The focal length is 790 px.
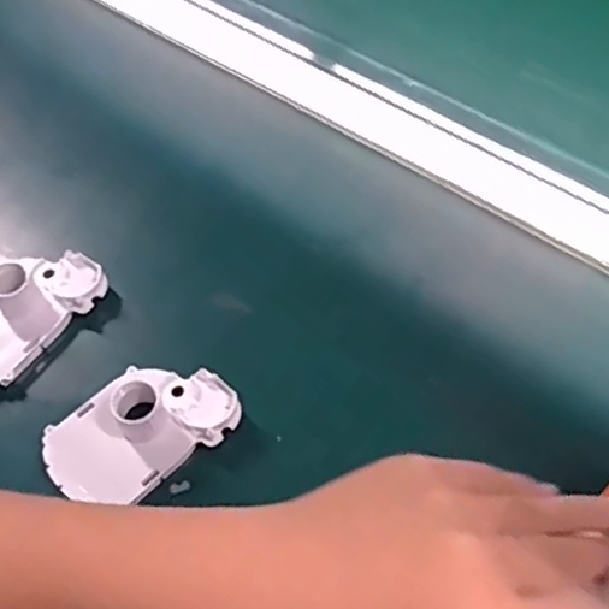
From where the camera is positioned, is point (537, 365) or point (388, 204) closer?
point (537, 365)

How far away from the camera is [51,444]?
42.8cm

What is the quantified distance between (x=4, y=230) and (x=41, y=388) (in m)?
0.13

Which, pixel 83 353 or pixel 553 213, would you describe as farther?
pixel 553 213

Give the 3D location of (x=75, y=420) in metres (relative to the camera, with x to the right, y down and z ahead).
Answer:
(-0.130, 0.066, 0.437)

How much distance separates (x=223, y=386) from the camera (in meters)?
0.45

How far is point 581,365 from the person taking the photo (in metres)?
0.46

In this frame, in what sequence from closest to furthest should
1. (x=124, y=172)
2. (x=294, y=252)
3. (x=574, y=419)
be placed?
(x=574, y=419), (x=294, y=252), (x=124, y=172)

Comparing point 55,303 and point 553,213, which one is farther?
point 553,213

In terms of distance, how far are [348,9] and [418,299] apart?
127.9 cm

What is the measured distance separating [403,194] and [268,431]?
194 millimetres

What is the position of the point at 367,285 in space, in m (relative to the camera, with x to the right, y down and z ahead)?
(0.039, -0.011, 0.486)

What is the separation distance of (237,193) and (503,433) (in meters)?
0.23

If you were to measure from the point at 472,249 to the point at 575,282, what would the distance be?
0.07 metres

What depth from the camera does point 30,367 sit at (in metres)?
0.46

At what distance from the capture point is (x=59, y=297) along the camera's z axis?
0.48 meters

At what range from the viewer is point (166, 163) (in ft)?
1.80

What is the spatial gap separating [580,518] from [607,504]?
0.01 metres

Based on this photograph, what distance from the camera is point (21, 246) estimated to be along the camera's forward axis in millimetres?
529

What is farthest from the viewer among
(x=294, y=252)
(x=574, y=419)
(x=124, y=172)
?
(x=124, y=172)

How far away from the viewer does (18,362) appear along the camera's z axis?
46.4 centimetres

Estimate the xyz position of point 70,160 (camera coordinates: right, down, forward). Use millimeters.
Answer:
(-166, -102, 557)

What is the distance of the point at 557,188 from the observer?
0.55 metres
